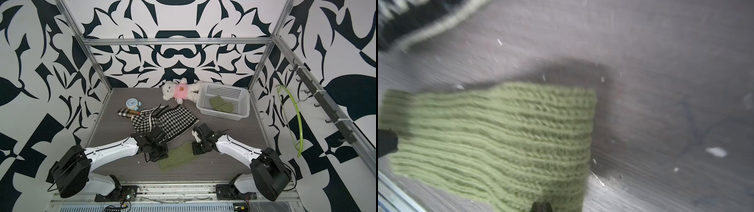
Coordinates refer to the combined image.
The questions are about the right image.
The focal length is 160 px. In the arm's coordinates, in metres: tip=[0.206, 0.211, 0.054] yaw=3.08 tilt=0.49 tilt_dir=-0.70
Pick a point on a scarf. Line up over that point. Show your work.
Scarf: pixel (499, 137)
Where the gripper would land: (568, 173)
Gap right in the image ≈ -0.042 m
Gap up in the image ≈ 0.035 m
Image right, in the arm's axes = (cos(yaw), sin(yaw)) = (cos(3.08), sin(3.08)) = (-0.998, 0.062)
Image up, in the arm's axes = (-sin(yaw), cos(yaw)) = (-0.062, -0.998)
Move = gap right × image right + gap up × image up = -0.042 × (-0.998, 0.062) + 0.035 × (-0.062, -0.998) = (0.040, -0.038) m
Goal = tip + move = (0.206, 0.211) + (0.040, -0.038) = (0.246, 0.173) m
Distance to move = √(0.040² + (-0.038)²) = 0.055 m
Lined up already (within 0.02 m)? 0.055 ≥ 0.02, so no
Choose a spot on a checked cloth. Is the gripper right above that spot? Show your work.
Checked cloth: pixel (390, 4)
Where the gripper would land: (568, 173)
Gap right in the image ≈ -0.146 m
Gap up in the image ≈ 0.132 m
Image right, in the arm's axes = (cos(yaw), sin(yaw)) = (cos(3.08), sin(3.08)) = (-0.998, 0.062)
Image up, in the arm's axes = (-sin(yaw), cos(yaw)) = (-0.062, -0.998)
Move = gap right × image right + gap up × image up = -0.146 × (-0.998, 0.062) + 0.132 × (-0.062, -0.998) = (0.138, -0.141) m
Goal = tip + move = (0.206, 0.211) + (0.138, -0.141) = (0.344, 0.070) m
Distance to move = √(0.138² + (-0.141)²) = 0.197 m
Lined up (within 0.02 m)? 0.197 ≥ 0.02, so no
